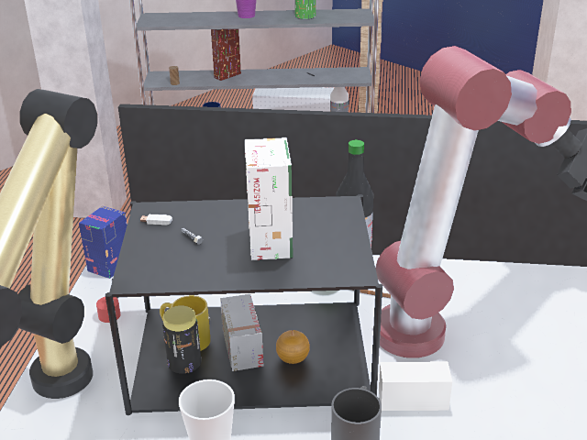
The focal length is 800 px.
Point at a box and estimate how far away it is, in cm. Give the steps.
Position in the image: (241, 332)
Endpoints: (224, 335), (259, 329)
Apparent size = sqrt((259 - 224)**2 + (335 - 329)**2) = 36 px
Real size ~ 6.5 cm
Depth = focal length * real size / apparent size = 800 * 6.5 / 36 = 144.4 cm
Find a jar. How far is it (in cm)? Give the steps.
Position in the image: (182, 339)
Endpoints: (178, 306), (185, 373)
Apparent size = sqrt((185 - 178)**2 + (373 - 306)**2) = 67 px
Real size ~ 12.3 cm
Depth = focal length * real size / apparent size = 800 * 12.3 / 67 = 146.9 cm
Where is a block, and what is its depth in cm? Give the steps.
Position in the image: (415, 386)
Endpoints: (379, 386), (451, 386)
Apparent size = 451 - 379 = 72 px
Real size ~ 12.1 cm
Depth = focal length * real size / apparent size = 800 * 12.1 / 72 = 134.4 cm
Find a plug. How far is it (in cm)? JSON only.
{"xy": [157, 219], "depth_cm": 139.8}
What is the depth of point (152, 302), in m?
1.625
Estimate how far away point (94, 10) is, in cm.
301.9
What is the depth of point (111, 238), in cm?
166.9
